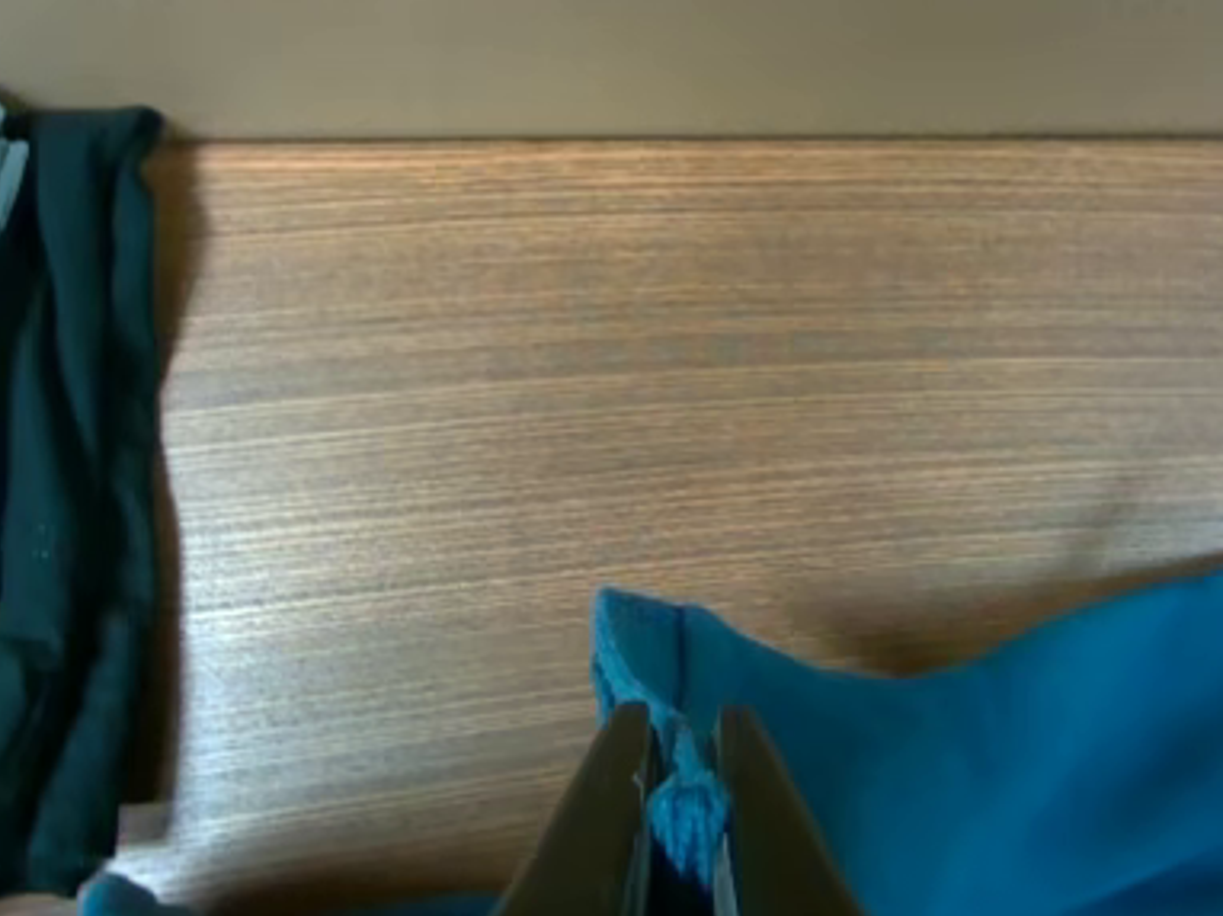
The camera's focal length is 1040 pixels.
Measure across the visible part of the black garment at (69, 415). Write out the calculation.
True span ≈ 25.6 cm
Opposite edges: (29, 889), (95, 113)
Apparent span = sqrt((95 - 29)^2 + (889 - 113)^2) = 779 px
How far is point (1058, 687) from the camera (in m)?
0.362
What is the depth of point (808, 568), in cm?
38.7
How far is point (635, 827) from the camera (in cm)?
7.0
